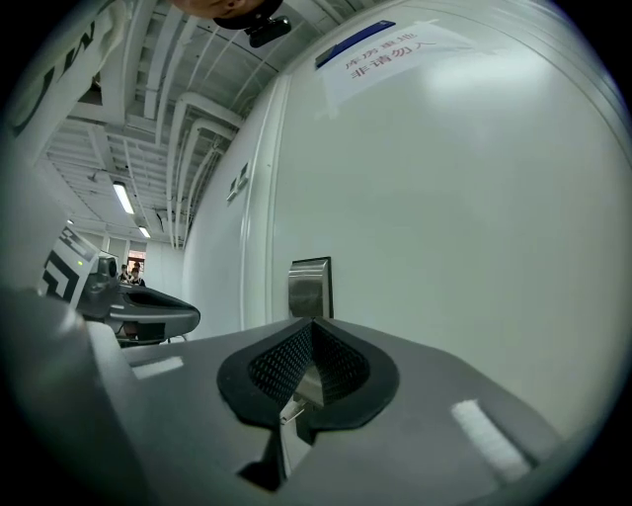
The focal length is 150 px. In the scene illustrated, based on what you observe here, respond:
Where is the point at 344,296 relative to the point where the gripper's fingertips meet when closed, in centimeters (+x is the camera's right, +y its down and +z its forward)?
(3.8, -0.1, 5.2)

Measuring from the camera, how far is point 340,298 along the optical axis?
0.161m

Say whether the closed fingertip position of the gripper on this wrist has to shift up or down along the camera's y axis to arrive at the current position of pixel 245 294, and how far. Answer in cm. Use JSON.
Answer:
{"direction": "down", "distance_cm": 4.1}

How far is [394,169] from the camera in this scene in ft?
0.445

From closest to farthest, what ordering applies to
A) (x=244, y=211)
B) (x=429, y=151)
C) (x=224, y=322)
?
(x=429, y=151), (x=244, y=211), (x=224, y=322)

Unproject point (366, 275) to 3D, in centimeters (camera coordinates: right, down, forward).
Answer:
(5.1, 2.6, 14.5)

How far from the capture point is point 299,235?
0.220 m

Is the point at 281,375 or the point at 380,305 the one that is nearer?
the point at 281,375

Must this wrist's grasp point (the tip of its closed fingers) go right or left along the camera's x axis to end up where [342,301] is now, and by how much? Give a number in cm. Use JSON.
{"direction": "right", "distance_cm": 3.6}

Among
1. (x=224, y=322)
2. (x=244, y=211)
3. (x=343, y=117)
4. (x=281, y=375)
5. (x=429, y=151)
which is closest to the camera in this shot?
(x=281, y=375)

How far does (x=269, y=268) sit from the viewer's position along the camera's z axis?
10.59 inches

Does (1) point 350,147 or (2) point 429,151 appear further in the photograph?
(1) point 350,147

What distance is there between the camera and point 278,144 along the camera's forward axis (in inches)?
12.80

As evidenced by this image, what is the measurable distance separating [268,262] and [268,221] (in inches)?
3.31

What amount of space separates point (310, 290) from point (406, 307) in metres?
0.108

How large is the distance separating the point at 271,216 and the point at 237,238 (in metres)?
0.186

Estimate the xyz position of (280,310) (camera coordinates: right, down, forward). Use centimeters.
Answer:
(-5.7, 9.9, 22.8)

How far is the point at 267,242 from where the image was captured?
28.7 centimetres

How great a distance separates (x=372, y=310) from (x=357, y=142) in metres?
0.204

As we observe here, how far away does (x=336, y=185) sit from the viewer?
0.609 ft

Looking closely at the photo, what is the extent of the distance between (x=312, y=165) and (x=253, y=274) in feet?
0.764

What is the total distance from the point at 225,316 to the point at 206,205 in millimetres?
1139

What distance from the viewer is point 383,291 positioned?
0.131 m

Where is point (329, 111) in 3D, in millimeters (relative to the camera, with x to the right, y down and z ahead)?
(24, -255, 216)

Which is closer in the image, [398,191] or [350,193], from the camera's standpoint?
[398,191]

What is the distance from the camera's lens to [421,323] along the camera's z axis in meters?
0.104

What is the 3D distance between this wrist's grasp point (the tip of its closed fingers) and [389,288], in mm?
80
